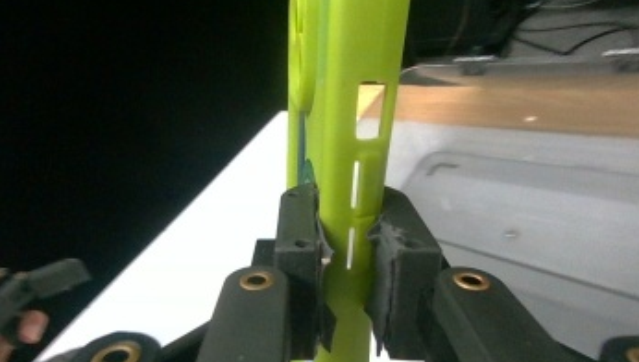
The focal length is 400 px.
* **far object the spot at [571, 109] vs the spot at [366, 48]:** The spot at [571, 109].
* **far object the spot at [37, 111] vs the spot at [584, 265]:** The spot at [37, 111].
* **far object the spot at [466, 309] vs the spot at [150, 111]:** The spot at [150, 111].
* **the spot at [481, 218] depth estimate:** 0.337 meters.
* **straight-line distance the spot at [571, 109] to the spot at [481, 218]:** 0.109 meters.
